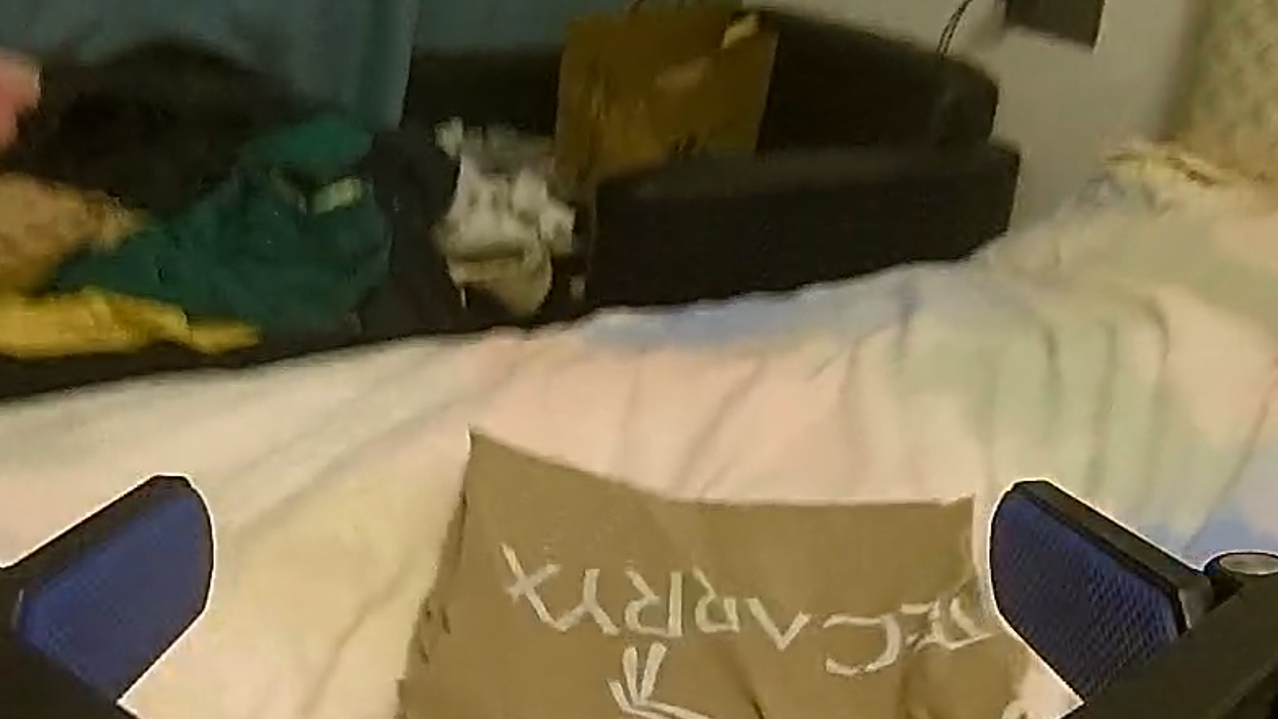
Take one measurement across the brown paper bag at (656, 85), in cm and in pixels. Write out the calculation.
Real size ≈ 33.4 cm
Edges: (556, 110), (775, 57)
Apparent size = √((775 − 556)² + (110 − 57)²) = 225 px
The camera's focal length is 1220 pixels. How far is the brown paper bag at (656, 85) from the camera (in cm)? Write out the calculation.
Distance from the camera = focal length × real size / apparent size = 1220 × 33.4 / 225 = 181.1 cm
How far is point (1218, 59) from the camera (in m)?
1.364
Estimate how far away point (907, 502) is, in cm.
70.3
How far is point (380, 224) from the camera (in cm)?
127.8
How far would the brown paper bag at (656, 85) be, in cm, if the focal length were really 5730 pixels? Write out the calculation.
Distance from the camera = focal length × real size / apparent size = 5730 × 33.4 / 225 = 850.6 cm
